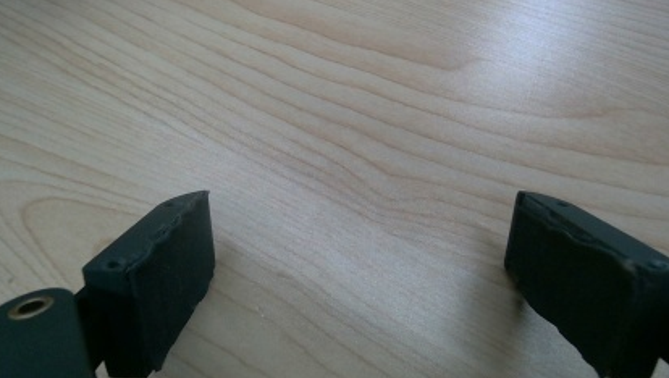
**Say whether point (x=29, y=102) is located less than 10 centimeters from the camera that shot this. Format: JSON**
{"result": false}

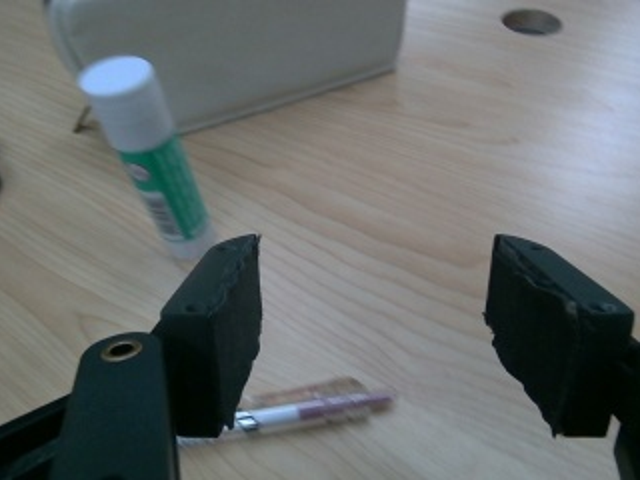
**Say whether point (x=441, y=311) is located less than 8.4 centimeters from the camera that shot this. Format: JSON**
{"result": false}

